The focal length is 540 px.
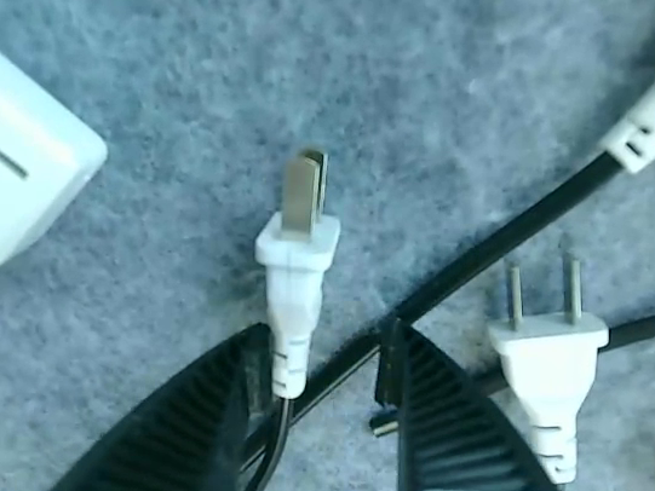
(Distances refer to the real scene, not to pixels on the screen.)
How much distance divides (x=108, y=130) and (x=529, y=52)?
0.284 ft

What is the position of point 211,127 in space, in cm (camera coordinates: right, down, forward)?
(-2.4, -2.4, 11.2)

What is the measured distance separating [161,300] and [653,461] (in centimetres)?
13.3

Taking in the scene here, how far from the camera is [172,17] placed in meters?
0.105

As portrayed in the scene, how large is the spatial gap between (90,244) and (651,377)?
13.7cm

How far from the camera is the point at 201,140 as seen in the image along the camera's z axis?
4.42 inches

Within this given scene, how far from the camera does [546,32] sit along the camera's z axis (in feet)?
0.360

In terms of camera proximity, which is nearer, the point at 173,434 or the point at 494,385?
the point at 173,434

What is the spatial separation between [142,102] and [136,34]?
1.3 cm

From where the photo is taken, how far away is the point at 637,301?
0.426 feet

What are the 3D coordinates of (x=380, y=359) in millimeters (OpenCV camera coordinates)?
(12, 25, 118)

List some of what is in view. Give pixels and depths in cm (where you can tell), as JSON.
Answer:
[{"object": "crossing cord", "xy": [486, 254]}, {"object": "plug", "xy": [294, 269], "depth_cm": 10.5}]

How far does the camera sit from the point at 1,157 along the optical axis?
0.093 metres

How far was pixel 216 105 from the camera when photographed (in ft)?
0.362

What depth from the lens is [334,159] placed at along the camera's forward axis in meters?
0.115

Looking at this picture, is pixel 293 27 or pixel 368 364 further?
pixel 368 364

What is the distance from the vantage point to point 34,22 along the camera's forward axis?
0.104m
